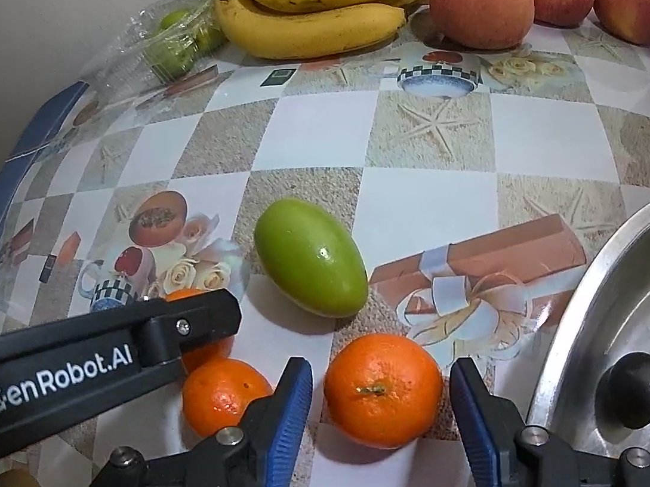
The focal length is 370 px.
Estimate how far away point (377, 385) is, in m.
0.106
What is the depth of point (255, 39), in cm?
22.5
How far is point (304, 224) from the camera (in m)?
0.134
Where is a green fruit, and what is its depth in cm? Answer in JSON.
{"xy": [307, 252], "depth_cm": 13.1}
